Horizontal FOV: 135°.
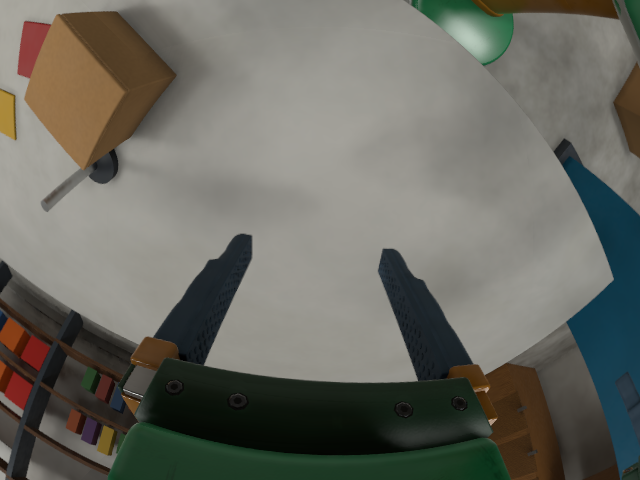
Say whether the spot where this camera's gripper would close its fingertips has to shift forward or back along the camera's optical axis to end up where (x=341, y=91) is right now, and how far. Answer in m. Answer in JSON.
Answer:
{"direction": "forward", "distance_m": 0.083}

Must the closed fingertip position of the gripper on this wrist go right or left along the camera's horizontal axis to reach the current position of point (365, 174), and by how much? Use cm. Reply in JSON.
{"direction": "right", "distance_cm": 5.6}

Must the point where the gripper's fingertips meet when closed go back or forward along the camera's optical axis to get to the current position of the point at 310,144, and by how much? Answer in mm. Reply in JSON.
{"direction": "forward", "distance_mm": 122}

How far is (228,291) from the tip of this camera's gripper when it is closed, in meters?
0.07

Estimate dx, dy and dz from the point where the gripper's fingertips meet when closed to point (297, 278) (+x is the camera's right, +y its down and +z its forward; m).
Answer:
(-0.034, 0.053, 0.262)

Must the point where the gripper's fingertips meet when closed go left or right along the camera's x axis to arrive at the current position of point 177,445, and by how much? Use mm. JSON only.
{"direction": "left", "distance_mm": 25}

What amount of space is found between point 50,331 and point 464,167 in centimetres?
410.1

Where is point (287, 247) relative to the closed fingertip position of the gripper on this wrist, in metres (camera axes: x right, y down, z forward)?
(-0.045, 0.002, 0.220)

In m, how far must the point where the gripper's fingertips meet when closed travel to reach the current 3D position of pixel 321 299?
0.31

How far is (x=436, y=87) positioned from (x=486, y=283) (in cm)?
36.4

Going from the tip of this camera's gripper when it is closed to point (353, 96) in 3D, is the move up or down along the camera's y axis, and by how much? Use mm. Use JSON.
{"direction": "up", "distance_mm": 158}

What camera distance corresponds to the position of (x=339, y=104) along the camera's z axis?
260 millimetres

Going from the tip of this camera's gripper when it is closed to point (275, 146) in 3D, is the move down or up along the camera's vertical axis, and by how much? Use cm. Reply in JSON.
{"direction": "up", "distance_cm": 11.4}

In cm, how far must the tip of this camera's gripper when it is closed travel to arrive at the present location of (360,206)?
18.8

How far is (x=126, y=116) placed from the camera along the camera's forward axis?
0.20 m

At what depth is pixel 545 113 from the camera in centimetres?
83.4

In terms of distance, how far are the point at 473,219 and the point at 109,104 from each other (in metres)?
0.45

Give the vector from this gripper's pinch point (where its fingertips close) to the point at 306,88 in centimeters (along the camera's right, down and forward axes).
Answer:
(-1.2, -16.4, 8.2)

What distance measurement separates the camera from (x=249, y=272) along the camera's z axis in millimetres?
425

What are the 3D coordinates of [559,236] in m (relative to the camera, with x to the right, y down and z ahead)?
(0.438, -0.006, 0.360)
